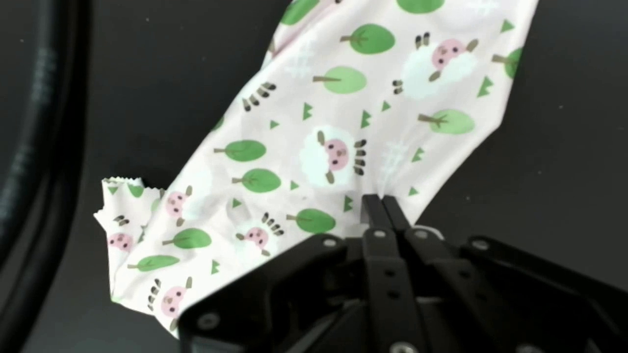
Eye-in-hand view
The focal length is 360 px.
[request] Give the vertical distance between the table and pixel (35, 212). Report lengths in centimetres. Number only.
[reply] 0.0
